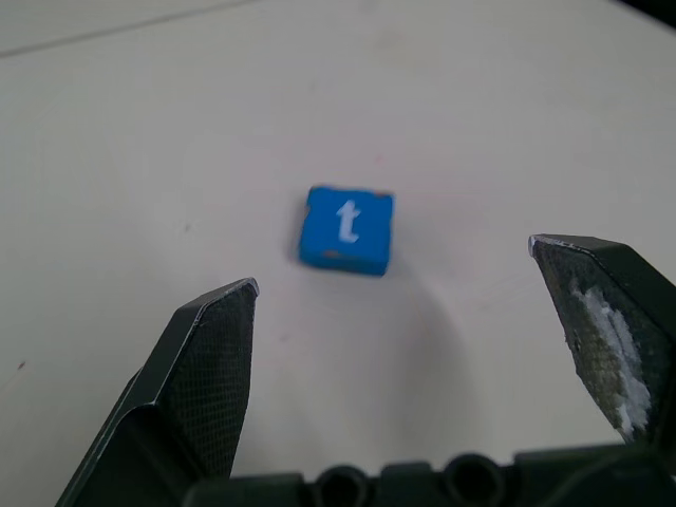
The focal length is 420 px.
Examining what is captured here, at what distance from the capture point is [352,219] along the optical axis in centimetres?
14.3

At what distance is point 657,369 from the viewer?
0.061 meters

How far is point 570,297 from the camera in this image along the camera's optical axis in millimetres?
84

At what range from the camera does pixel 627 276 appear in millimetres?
68

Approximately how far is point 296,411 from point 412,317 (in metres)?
0.048

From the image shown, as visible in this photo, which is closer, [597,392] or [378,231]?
[597,392]

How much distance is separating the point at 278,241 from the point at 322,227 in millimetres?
20

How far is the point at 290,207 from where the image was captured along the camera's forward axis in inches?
6.30

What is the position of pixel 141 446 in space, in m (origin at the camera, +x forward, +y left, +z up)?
(0.060, 0.028, -0.028)

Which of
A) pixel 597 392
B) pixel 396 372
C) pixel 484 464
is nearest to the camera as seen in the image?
pixel 484 464

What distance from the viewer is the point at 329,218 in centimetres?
14.4

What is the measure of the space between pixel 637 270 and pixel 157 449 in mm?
82

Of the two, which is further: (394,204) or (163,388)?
(394,204)

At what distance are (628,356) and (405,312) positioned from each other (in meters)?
0.075

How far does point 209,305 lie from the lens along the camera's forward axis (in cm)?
7.8

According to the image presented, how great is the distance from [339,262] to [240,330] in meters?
0.055

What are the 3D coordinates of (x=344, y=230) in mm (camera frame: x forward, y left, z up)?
(141, -4, 7)

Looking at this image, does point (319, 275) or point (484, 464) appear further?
point (319, 275)

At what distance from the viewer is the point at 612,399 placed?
0.237 feet

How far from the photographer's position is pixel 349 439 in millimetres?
111

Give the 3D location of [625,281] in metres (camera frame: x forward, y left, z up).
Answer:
(0.067, -0.047, -0.005)

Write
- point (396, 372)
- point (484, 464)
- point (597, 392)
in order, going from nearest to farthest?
point (484, 464) < point (597, 392) < point (396, 372)
